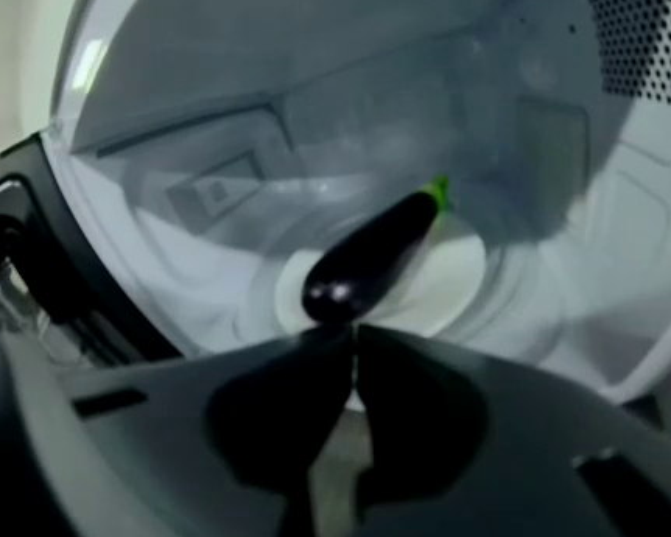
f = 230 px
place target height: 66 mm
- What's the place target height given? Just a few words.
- 66 mm
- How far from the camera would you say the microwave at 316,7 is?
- approx. 0.095 m
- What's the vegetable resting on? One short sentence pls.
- The eggplant is on a white plate.
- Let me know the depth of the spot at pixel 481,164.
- approx. 0.229 m
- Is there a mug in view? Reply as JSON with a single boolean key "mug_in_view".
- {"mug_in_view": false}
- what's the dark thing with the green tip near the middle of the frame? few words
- a purple eggplant
